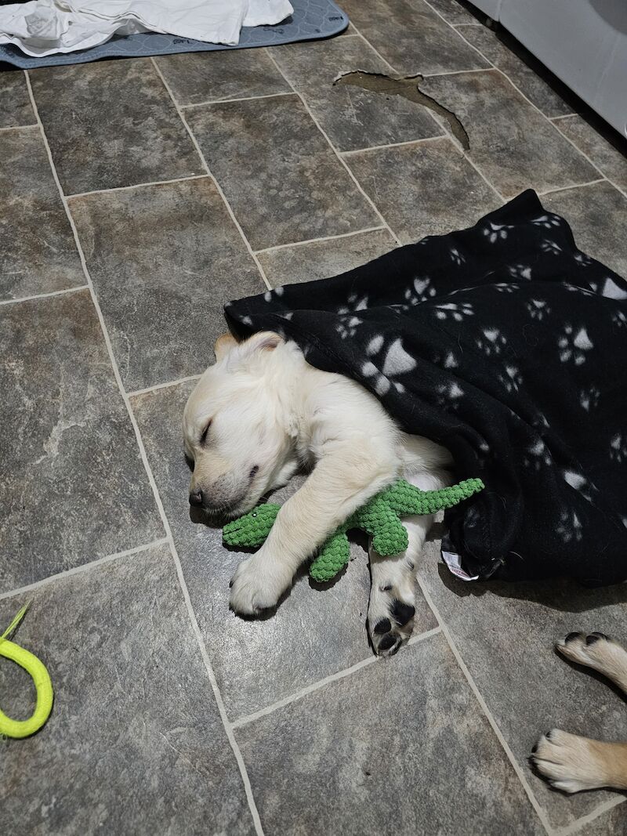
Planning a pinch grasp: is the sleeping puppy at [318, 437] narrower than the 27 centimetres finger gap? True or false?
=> True.
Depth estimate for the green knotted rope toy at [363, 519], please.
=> Around 67.5 centimetres.
